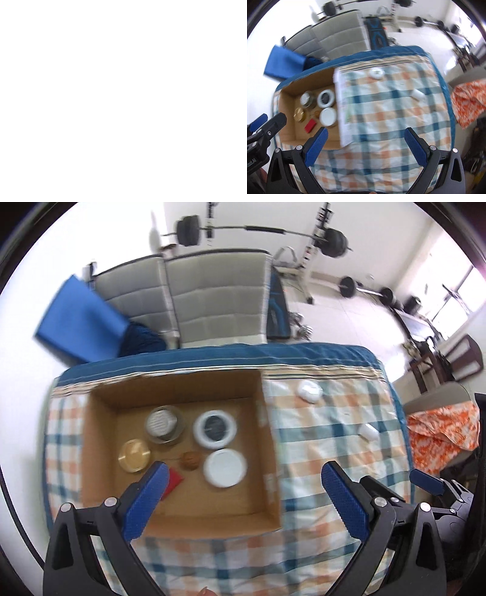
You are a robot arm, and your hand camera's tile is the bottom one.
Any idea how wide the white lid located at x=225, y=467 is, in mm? 76 mm
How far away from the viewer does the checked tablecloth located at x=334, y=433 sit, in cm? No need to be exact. 37 cm
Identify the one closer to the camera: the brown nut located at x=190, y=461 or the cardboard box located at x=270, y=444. the cardboard box
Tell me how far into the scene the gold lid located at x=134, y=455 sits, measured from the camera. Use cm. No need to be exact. 31 cm
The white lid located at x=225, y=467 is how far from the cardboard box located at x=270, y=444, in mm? 94 mm
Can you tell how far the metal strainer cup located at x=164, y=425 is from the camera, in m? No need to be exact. 0.31 m
